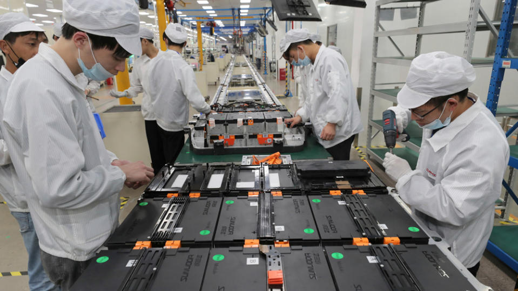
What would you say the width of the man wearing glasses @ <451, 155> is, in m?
Around 0.440 m, I'd say.
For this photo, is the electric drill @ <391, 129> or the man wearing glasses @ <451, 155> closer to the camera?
The man wearing glasses is in front.
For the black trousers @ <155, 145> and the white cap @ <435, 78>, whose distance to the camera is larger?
The black trousers is the farther one.
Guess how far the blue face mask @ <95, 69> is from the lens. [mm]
1092 mm from the camera.
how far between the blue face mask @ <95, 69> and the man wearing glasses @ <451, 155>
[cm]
Around 120.8 cm.
